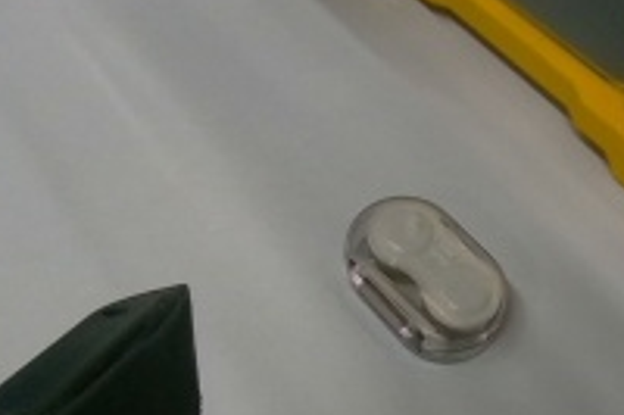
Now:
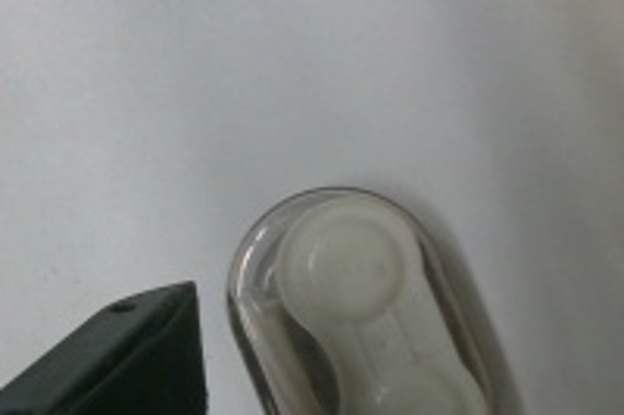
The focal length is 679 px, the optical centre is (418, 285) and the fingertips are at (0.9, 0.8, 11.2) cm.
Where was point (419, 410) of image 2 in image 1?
[463, 281]
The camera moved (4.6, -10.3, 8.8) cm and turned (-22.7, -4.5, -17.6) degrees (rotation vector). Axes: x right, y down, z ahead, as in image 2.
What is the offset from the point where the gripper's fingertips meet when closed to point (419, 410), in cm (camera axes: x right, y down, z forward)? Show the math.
Same point in image 1: (463, 281)
Lens distortion: small
Corrected for the turn = (463, 281) rotated by (22.7, 4.5, 17.6) degrees = (566, 24)
Disparity in y = 24 - 410 = -386 px
Pixels from centre = 24 - 285 = -261 px
Depth = (focal length * move down - pixels from centre * move ahead) / disparity = (679 * (-10.3) - (-261) * 8.8) / (-386) = (-6993.7 - (-2296.8)) / (-386) = -4696.9 / (-386) = 12.2 cm
Right of the camera = (x - centre x) * depth / focal length = (419 - 418) * 12.2 / 679 = 0.0 cm
Down from the camera = (y - centre y) * depth / focal length = (410 - 285) * 12.2 / 679 = 2.2 cm
From the fingertips = (right, down, depth) - fingertips = (0.0, 2.2, 12.2) - (0.9, 0.8, 11.2) = (-0.9, 1.4, 1.0) cm
Between the fingers? maybe
